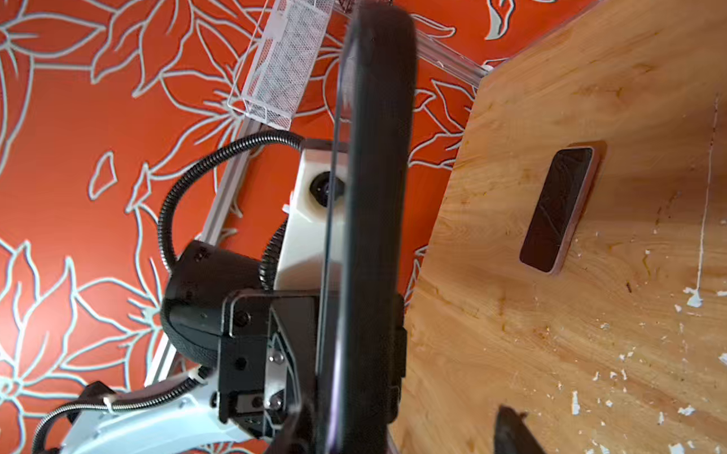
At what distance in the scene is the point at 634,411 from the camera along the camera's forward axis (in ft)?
0.954

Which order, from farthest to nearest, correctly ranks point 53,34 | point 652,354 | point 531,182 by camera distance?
point 53,34
point 531,182
point 652,354

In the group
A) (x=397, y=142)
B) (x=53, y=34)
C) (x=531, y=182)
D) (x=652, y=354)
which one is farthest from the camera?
(x=53, y=34)

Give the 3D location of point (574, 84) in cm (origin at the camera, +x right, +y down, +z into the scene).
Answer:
(29.6, -18.6, 49.5)

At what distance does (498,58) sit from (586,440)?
70.6cm

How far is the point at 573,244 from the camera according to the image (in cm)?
40.8

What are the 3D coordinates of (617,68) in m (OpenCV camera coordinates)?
(0.311, -0.182, 0.426)

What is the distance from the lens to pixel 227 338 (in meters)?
0.207

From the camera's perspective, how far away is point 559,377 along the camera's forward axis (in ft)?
1.227

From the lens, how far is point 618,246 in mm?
350

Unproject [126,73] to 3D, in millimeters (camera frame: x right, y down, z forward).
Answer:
(-430, -267, 740)

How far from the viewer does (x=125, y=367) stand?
0.764m

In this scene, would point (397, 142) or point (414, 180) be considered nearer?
point (397, 142)

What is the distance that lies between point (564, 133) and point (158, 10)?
752 millimetres

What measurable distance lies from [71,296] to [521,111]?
84.8 centimetres

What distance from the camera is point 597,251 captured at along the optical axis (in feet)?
1.223

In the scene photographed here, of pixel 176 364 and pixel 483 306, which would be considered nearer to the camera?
pixel 483 306

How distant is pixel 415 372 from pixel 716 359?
1.615 ft

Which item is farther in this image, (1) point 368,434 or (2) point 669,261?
(2) point 669,261

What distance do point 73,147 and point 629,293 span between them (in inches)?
34.53

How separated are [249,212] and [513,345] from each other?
55.4 centimetres

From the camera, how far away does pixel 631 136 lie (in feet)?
1.226

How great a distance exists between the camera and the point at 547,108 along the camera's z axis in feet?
1.779
